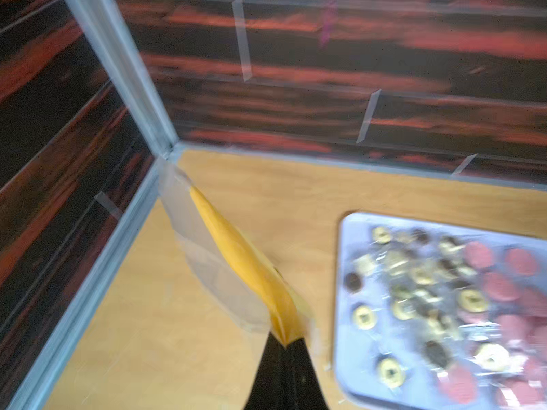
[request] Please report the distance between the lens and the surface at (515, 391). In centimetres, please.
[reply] Approx. 27.1 cm.
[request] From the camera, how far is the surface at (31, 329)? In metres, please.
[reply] Approx. 0.353 m.
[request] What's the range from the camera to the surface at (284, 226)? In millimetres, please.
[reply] Approx. 428 mm.
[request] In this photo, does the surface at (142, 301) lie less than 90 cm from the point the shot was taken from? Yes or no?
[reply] Yes.
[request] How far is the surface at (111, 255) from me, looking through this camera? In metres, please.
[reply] Approx. 0.431 m.
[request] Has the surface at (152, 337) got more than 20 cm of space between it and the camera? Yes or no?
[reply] Yes.
